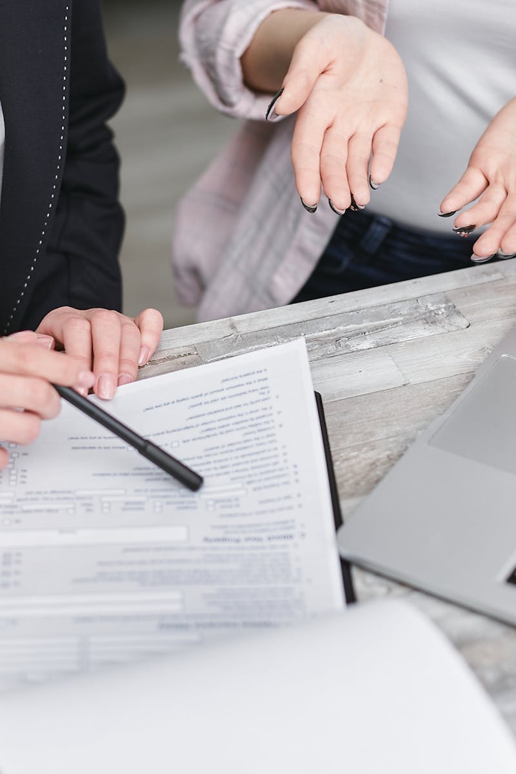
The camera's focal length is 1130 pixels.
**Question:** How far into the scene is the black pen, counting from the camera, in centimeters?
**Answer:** approximately 70.2cm

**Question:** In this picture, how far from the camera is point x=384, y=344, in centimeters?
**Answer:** approximately 80.4cm

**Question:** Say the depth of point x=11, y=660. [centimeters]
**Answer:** approximately 62.1cm

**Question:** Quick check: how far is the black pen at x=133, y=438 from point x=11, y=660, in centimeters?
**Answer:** approximately 15.5cm

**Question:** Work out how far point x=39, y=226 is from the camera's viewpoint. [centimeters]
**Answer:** approximately 91.9cm

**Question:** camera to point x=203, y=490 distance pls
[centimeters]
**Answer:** approximately 69.6cm

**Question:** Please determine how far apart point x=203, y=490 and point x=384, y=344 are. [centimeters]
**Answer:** approximately 18.9cm

